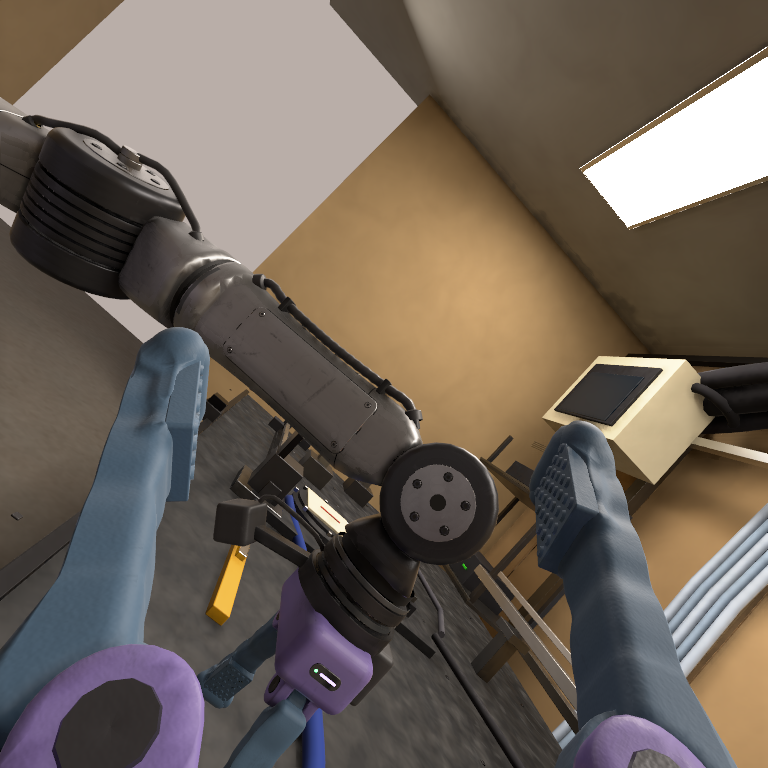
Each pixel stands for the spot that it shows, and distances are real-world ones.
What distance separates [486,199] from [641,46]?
1444mm

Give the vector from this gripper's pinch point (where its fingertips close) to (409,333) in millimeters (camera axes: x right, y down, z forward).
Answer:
(186, -377, 3129)

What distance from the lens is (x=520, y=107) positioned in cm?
261.5

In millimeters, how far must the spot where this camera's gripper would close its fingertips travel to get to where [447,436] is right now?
3304

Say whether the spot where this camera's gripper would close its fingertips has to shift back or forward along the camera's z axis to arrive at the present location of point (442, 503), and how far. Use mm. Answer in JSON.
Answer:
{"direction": "forward", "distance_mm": 112}

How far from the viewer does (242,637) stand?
64.8 centimetres

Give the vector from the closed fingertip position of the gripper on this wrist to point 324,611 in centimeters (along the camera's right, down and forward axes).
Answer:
(-3.2, 11.4, 10.9)

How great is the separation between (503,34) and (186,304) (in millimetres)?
2774

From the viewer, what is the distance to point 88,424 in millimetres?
2467

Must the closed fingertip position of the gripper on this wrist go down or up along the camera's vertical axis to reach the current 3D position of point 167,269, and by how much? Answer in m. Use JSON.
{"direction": "up", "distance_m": 0.085}

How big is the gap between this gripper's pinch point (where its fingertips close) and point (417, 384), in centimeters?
318.2

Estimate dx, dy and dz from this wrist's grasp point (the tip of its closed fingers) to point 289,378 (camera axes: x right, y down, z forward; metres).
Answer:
(-0.060, -0.013, 0.152)

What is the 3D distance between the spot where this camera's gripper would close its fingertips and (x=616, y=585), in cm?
7.3

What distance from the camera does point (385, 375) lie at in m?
3.26

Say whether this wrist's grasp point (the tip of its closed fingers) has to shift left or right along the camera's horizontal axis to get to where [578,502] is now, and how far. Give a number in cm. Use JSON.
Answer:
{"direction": "right", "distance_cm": 4.5}

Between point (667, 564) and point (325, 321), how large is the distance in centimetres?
247.9

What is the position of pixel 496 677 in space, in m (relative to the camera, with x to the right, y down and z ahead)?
(0.377, 0.985, 1.507)

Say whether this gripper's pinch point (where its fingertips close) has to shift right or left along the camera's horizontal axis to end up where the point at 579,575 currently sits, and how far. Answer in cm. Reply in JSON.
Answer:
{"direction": "right", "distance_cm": 4.3}

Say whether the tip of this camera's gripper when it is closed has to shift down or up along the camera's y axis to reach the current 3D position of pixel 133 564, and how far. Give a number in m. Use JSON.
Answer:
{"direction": "down", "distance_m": 0.017}

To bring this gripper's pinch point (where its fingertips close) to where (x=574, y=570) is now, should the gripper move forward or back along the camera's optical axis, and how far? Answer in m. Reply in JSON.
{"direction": "back", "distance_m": 0.034}
